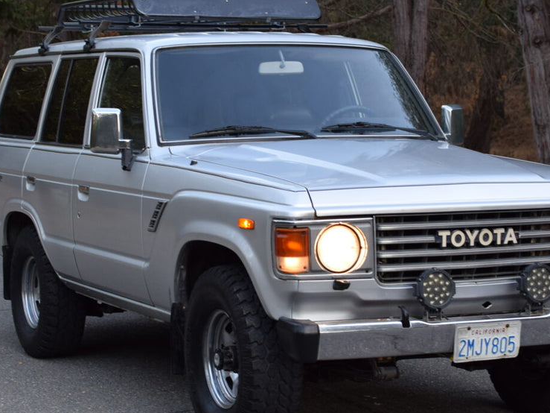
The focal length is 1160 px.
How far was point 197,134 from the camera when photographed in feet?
20.6

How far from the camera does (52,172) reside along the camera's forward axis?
7.25 meters

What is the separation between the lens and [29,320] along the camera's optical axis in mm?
7696

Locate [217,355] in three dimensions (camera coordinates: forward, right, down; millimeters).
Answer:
(5589, -277, 715)

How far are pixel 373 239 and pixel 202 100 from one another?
1768 mm

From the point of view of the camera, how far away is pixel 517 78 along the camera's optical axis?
22.1 metres

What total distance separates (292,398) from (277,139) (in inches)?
61.7

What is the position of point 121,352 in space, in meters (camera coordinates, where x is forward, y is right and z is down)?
(7.81, -1.04, 0.99)

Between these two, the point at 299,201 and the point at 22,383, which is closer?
the point at 299,201

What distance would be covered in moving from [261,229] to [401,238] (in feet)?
2.01

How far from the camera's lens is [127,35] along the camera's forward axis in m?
7.32

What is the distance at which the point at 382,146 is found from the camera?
242 inches

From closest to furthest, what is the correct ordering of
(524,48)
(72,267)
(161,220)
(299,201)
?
(299,201) → (161,220) → (72,267) → (524,48)

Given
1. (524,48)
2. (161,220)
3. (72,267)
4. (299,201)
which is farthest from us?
(524,48)

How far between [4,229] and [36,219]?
2.14 ft

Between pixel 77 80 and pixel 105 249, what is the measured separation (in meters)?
1.29

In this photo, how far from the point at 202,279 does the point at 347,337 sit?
3.02 ft

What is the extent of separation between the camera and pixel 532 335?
5307mm

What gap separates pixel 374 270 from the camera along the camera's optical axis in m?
5.06

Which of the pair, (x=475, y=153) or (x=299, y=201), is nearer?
(x=299, y=201)

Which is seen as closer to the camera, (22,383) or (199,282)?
(199,282)

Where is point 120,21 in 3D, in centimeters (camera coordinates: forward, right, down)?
(740, -99, -119)

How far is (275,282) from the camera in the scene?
503 cm
